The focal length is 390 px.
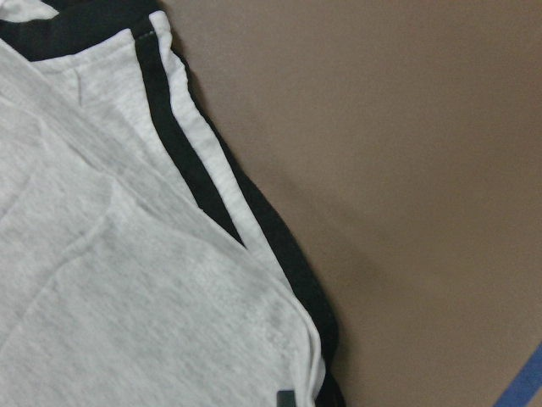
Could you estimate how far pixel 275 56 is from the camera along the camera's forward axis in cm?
17.9

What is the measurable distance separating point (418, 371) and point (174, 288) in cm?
11.0

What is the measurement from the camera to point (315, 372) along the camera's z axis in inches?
6.25

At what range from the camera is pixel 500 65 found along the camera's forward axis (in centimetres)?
17.0

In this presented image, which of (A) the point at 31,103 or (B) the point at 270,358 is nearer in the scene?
(B) the point at 270,358

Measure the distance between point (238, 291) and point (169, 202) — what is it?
5.0 cm

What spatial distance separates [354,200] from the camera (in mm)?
171

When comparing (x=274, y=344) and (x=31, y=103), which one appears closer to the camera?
(x=274, y=344)

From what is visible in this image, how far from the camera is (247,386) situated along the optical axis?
16.6 centimetres

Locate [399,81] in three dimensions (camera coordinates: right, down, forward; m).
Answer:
(0.056, -0.053, 0.172)

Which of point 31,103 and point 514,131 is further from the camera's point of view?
point 31,103

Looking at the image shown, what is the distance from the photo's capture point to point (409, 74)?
0.564 feet

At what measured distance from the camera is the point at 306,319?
0.160m

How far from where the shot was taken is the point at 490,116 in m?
0.168

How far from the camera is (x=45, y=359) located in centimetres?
18.1

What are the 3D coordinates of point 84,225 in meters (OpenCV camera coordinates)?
(-0.087, 0.011, 0.182)

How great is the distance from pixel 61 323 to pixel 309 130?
14.5 cm

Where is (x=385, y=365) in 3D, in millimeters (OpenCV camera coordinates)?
(48, 68, 164)

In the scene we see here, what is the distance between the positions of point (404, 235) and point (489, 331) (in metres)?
0.052

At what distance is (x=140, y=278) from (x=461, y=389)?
146 millimetres
